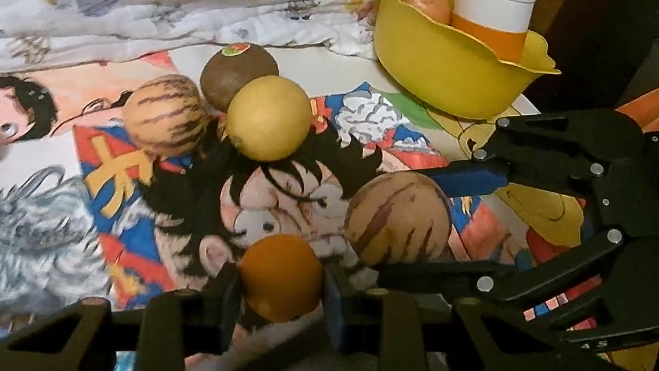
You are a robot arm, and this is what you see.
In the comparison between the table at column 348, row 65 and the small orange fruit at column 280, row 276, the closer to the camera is the small orange fruit.
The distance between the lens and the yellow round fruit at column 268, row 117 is 263mm.
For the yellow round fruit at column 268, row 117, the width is 53mm.
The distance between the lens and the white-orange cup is 323mm.
